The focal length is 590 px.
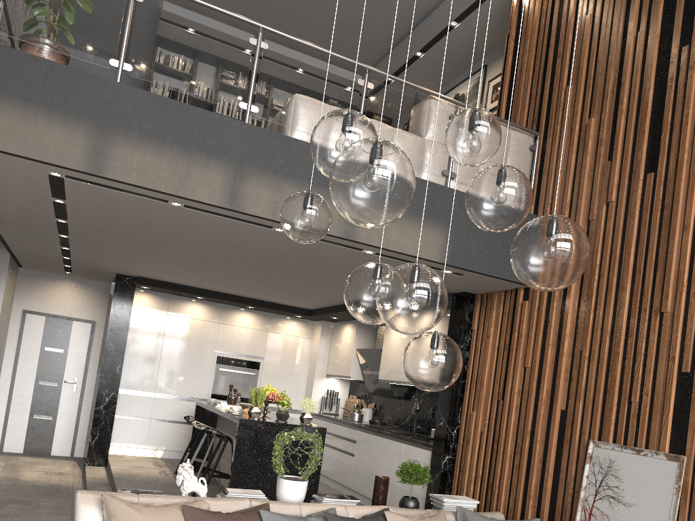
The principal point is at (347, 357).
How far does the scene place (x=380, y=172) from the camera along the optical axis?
1511 millimetres

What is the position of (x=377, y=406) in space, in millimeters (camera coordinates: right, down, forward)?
(412, 691, 8289)

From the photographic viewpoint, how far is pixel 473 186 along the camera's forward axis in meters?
2.10

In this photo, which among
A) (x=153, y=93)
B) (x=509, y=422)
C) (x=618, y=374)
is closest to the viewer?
(x=153, y=93)

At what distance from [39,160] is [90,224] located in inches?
63.2

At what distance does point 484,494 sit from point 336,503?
165cm

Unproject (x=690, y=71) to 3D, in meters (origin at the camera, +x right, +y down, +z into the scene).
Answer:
(2.25, -1.87, 3.89)

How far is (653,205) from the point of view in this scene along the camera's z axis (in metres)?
4.05

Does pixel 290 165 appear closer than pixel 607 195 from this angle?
Yes

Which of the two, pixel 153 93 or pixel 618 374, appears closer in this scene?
pixel 153 93

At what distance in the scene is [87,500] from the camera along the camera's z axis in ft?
10.5

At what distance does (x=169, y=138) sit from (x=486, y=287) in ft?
9.67

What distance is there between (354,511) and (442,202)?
96.4 inches

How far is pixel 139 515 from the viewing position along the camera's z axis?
10.2ft

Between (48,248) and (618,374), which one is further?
(48,248)

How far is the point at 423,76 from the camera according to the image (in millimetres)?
7776

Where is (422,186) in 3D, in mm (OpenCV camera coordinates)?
(576, -1308, 4562)

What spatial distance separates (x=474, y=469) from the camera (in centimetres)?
535

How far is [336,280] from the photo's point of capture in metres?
6.05

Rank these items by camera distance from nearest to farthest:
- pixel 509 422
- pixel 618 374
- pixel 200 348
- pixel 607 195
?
pixel 618 374
pixel 607 195
pixel 509 422
pixel 200 348

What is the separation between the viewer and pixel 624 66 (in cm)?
442

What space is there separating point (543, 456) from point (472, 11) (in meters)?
4.80

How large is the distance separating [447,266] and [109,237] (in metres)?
3.11
